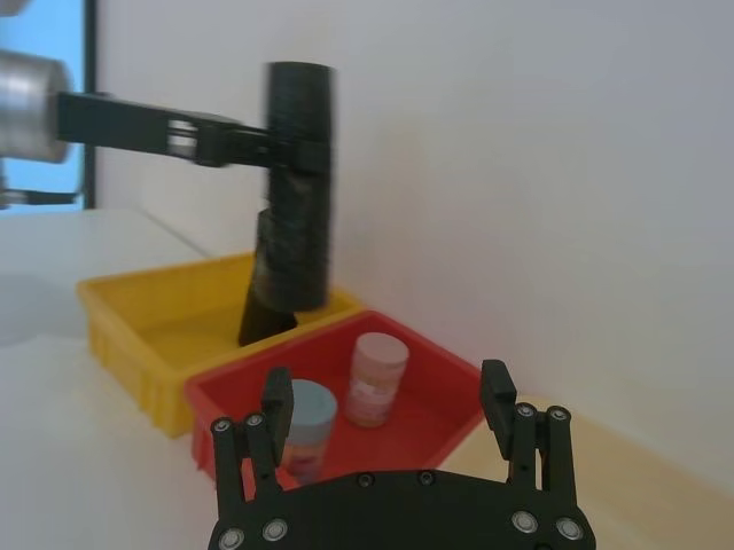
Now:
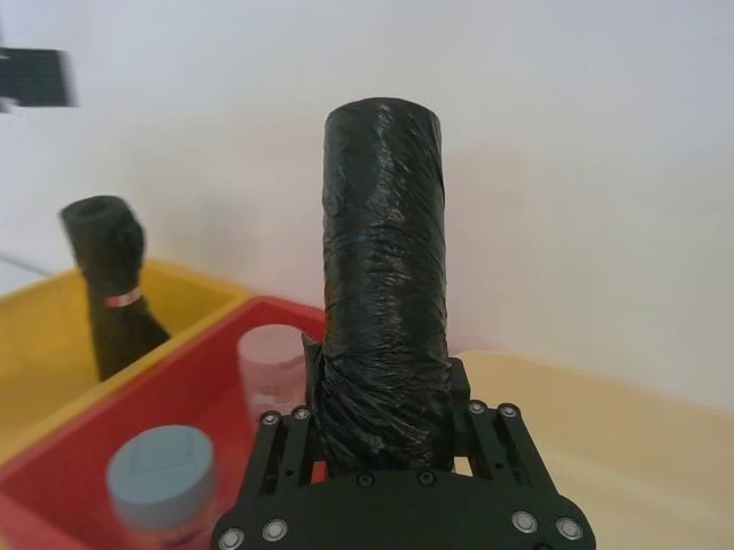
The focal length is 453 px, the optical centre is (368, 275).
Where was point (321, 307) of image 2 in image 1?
[418, 332]
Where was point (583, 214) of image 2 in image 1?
[654, 307]
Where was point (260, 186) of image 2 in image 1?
[396, 226]
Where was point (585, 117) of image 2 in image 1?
[670, 232]
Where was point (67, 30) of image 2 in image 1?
hidden
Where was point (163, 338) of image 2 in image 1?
[294, 324]
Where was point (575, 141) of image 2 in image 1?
[658, 249]
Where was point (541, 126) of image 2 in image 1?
[633, 232]
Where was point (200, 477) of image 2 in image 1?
[328, 419]
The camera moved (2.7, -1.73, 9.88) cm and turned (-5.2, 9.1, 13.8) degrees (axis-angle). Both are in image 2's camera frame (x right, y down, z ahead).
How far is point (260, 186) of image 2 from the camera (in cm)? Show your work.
In image 1: (396, 226)
Lens distortion: small
Corrected for the turn = (396, 226) rotated by (5.2, -9.1, -13.8) degrees = (307, 187)
Parallax in x = 307 - 260 = 47 px
Pixels from centre = 307 - 368 = -61 px
Depth = (focal length × move right - pixels from centre × move ahead) / parallax = (453 × 2.7 - (-61) × 9.88) / 47 = (1223.1 - (-602.68)) / 47 = 1825.78 / 47 = 38.8 cm
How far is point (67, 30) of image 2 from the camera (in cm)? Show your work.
In image 1: hidden, so can't triangulate
Depth ≈ 40.6 cm
